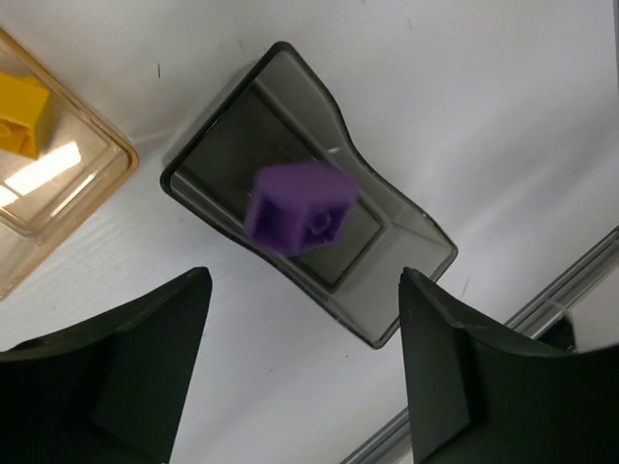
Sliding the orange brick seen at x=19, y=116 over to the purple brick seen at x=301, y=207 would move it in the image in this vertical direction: down.
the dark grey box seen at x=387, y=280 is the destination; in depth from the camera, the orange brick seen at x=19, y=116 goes farther
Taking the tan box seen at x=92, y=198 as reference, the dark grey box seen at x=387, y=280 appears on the right side in the photo.
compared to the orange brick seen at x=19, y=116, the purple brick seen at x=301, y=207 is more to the right in this shot.
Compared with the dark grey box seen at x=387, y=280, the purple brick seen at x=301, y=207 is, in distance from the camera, closer.
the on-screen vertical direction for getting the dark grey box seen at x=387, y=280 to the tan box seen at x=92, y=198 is up
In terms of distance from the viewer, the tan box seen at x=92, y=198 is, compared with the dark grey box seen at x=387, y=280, closer.
